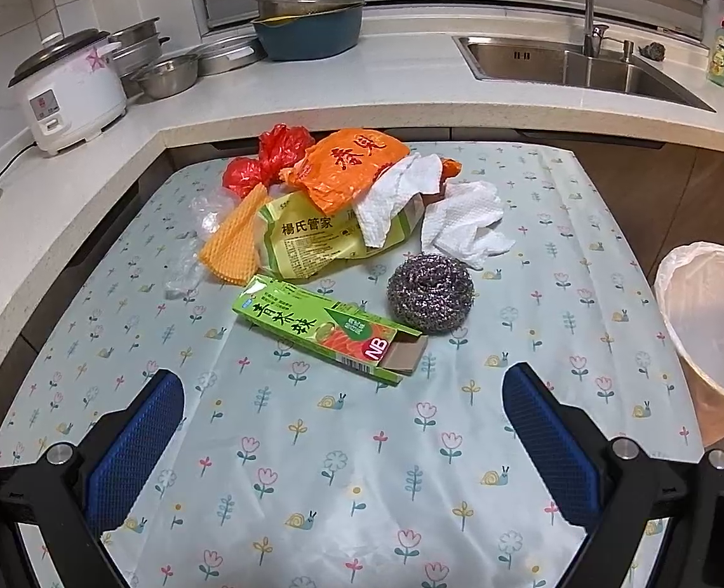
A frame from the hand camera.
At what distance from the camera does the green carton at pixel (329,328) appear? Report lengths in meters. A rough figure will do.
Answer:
Around 0.32 meters.
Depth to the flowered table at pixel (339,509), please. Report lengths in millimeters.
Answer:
About 240 millimeters.
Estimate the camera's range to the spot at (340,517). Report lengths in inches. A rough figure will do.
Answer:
Its depth is about 9 inches.
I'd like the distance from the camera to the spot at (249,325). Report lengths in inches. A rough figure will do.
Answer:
The depth is 14 inches.
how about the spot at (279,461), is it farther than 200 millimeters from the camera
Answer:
yes
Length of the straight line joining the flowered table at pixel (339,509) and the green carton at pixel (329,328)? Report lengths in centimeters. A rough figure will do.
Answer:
About 15 centimeters.
